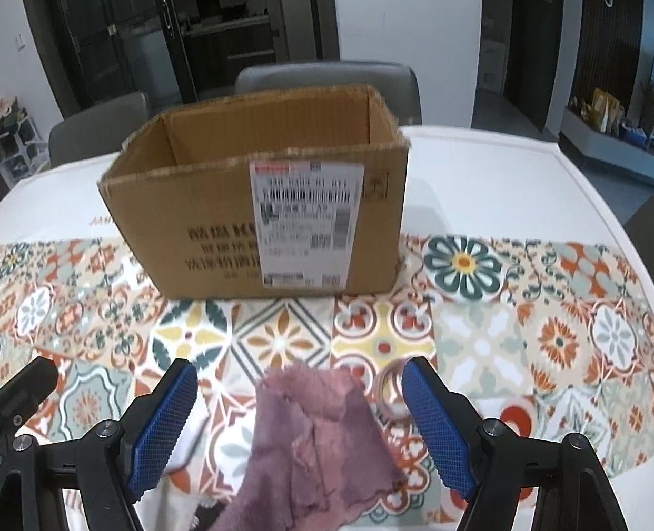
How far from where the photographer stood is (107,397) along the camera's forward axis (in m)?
0.235

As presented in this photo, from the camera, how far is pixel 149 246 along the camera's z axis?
24.3 cm

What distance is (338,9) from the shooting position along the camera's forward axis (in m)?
0.964

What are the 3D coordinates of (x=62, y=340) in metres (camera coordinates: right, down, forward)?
(-0.304, 0.086, 0.276)

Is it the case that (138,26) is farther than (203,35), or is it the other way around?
(203,35)

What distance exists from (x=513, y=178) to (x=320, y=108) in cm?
32.3

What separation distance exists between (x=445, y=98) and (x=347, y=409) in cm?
138.4

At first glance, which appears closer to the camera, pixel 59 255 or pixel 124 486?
pixel 124 486

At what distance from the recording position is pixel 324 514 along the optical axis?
0.566 feet

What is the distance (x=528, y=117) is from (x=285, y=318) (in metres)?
3.154

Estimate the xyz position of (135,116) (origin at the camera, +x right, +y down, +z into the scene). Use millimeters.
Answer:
(-425, -346, 587)

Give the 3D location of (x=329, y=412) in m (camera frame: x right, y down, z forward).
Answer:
(0.004, 0.106, 0.218)

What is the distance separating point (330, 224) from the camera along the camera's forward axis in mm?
234

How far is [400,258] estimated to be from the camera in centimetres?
33.3

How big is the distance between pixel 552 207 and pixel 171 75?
1.655 metres

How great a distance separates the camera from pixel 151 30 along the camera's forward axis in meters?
1.072

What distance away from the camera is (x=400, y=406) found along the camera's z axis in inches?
9.08

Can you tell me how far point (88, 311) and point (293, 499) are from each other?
0.307 meters

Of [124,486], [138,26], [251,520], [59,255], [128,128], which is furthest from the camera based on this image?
[138,26]

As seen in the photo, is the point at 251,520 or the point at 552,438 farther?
the point at 552,438

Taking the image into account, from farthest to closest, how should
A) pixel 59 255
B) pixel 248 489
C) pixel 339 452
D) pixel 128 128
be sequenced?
pixel 128 128
pixel 59 255
pixel 339 452
pixel 248 489

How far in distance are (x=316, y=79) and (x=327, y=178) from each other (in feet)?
1.499

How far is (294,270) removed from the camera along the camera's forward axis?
270 millimetres
